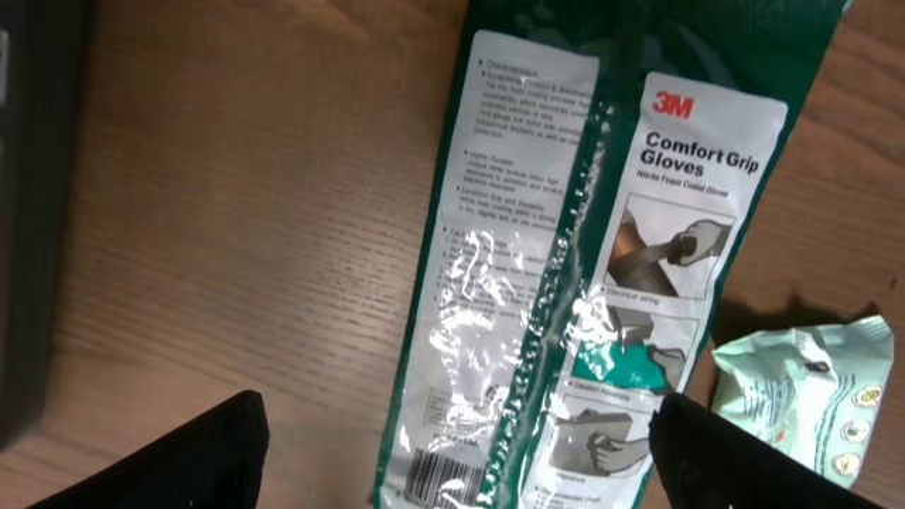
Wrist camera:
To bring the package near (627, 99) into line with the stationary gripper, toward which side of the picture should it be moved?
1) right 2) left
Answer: 2
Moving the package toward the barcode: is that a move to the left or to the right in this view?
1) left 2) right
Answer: 1
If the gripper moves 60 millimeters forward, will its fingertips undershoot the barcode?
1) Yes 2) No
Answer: 1
